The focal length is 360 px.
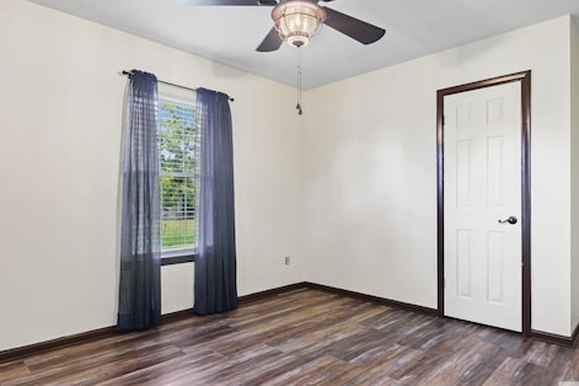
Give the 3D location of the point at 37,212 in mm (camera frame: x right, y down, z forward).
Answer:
(-2032, 155, 2910)

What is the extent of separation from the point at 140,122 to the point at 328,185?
2.50 metres

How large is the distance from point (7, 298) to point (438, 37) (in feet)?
14.2

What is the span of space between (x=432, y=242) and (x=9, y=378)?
3811mm

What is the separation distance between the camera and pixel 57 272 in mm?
2990

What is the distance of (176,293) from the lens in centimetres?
375

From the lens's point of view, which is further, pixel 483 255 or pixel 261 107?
pixel 261 107

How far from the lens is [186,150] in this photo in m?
3.89

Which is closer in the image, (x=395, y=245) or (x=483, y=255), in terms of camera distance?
(x=483, y=255)

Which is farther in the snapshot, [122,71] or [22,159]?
[122,71]

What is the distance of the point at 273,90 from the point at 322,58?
3.24 feet

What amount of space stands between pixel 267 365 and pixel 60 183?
2253 mm

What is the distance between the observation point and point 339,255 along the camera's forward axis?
4746mm

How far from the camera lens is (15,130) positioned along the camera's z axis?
283cm

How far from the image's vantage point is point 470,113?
363 cm

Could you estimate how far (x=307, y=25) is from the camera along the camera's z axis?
81.7 inches

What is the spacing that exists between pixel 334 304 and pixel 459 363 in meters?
1.74

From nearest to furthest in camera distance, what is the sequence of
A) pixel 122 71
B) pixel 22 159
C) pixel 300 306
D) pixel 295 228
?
pixel 22 159, pixel 122 71, pixel 300 306, pixel 295 228

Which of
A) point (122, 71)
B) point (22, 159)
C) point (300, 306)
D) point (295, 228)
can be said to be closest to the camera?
point (22, 159)

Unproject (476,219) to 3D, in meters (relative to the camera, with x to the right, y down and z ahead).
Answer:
(1.84, 0.26, 3.57)

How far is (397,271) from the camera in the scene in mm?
4154

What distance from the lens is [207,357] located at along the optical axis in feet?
9.23

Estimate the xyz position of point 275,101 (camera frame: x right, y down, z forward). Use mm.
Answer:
(-179, -1216, 4840)
